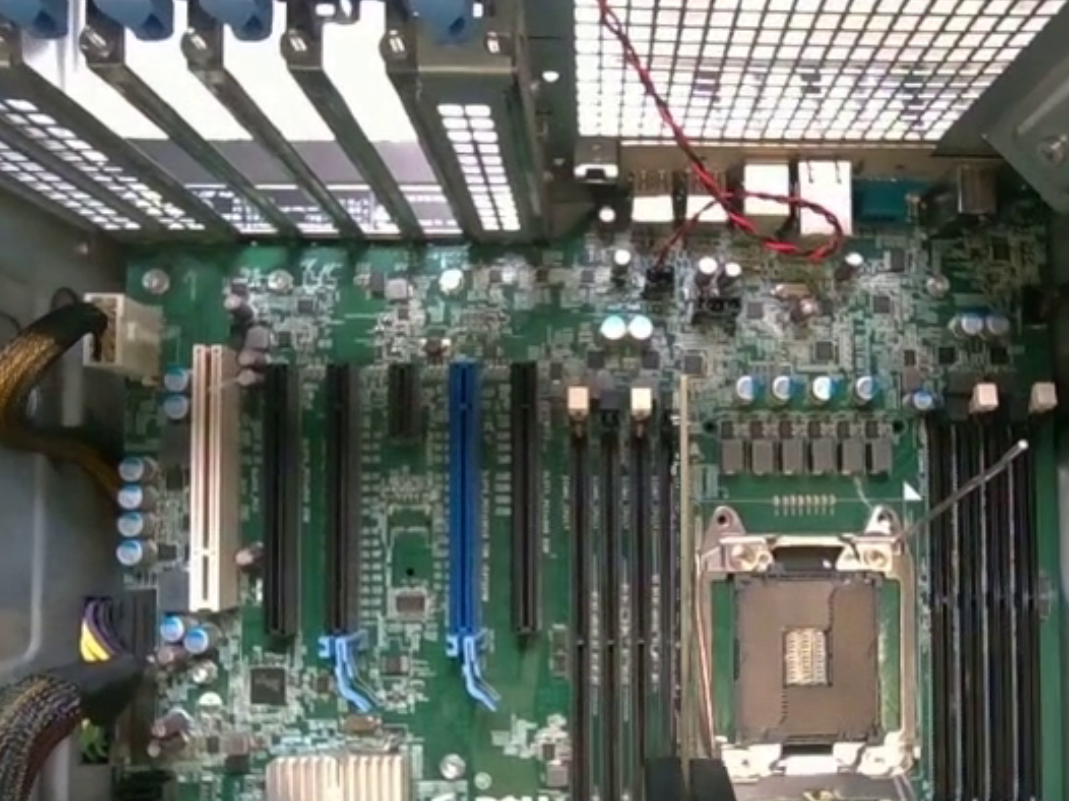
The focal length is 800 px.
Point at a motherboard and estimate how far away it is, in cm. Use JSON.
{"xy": [490, 529], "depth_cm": 27.4}
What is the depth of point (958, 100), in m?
0.221
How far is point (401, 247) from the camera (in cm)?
27.7
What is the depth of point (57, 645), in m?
0.245
